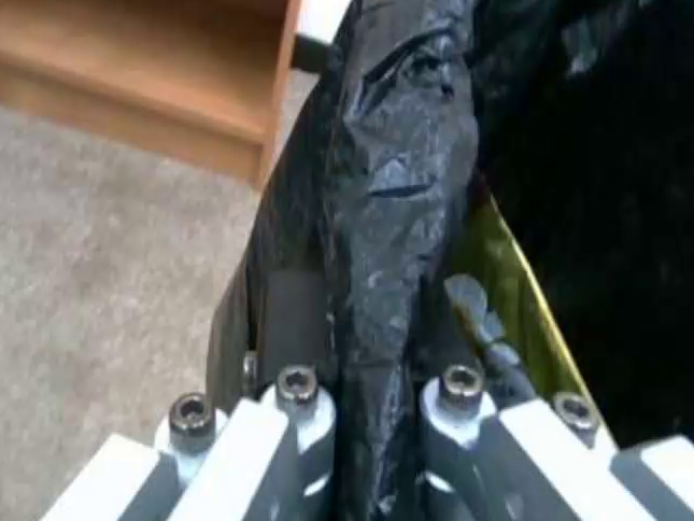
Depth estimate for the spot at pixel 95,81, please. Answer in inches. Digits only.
25
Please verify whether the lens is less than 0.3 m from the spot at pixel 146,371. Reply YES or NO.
NO.
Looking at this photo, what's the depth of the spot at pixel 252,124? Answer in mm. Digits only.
666
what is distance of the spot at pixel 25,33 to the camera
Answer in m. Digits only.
0.63
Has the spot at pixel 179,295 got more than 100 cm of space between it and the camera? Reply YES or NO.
NO.
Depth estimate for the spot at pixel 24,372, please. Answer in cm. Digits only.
44
